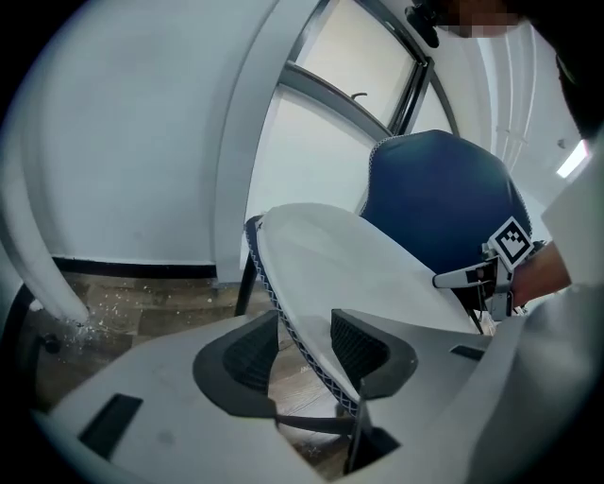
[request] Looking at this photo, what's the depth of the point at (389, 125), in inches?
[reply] around 29.3 in
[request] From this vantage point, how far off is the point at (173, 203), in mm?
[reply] around 329 mm
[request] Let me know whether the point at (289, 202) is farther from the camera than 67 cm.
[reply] yes
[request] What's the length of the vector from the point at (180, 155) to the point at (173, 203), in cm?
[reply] around 14.5 cm
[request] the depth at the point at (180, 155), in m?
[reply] around 0.264 m
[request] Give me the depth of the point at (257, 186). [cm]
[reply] around 70.2 cm
